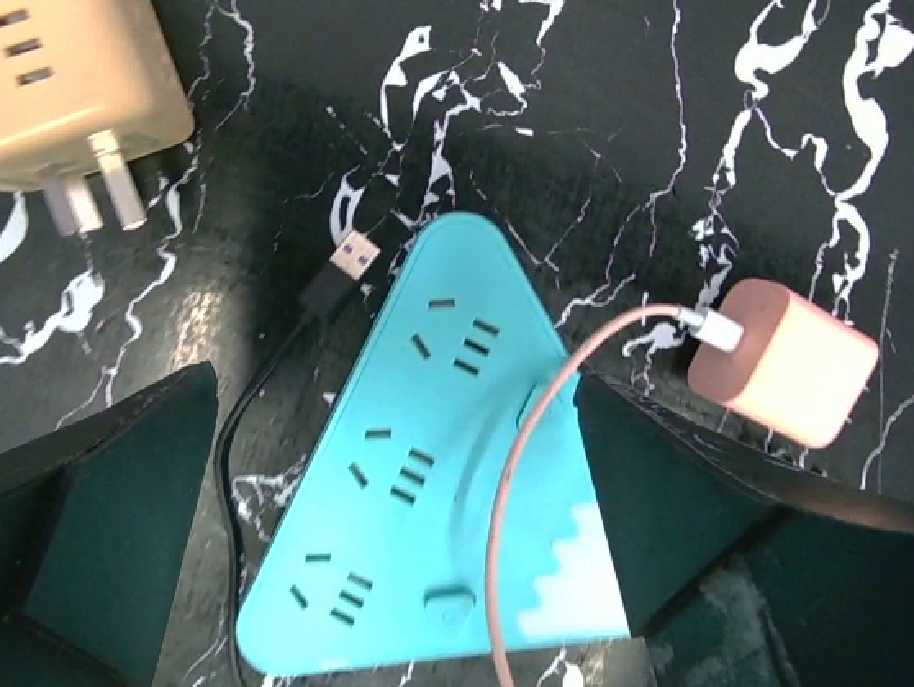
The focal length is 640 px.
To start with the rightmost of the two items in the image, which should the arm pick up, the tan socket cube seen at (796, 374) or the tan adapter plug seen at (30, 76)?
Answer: the tan socket cube
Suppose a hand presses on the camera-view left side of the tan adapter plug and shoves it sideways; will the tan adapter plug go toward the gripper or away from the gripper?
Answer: toward the gripper
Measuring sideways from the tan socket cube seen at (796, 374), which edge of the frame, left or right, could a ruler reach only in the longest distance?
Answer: left
